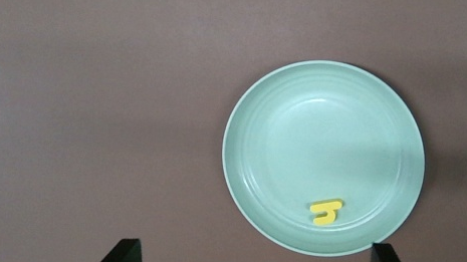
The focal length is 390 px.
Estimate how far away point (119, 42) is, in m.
0.441
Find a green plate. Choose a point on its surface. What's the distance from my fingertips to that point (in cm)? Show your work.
Where the fingertips would meet: at (256, 261), depth ≈ 16.4 cm
Green plate: at (319, 135), depth ≈ 40.2 cm
Forward = object depth - fingertip depth = 40.2 - 16.4 = 23.8 cm
Right of the fingertips ≈ 5.0 cm
Down from the fingertips ≈ -4.1 cm
Total distance = sqrt(forward^2 + right^2 + down^2) = sqrt(23.8^2 + 5.0^2 + (-4.1)^2) = 24.7 cm
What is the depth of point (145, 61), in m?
0.438
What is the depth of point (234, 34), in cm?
40.9
